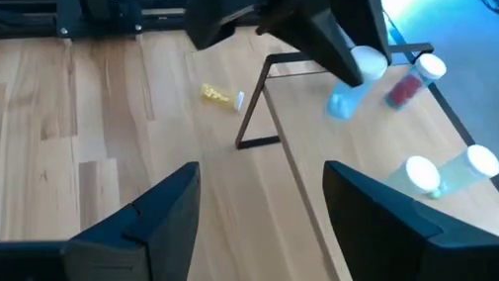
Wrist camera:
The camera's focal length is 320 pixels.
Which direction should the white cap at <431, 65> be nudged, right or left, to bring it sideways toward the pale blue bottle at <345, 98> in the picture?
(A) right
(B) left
B
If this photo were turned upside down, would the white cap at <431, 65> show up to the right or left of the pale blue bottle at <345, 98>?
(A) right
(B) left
B
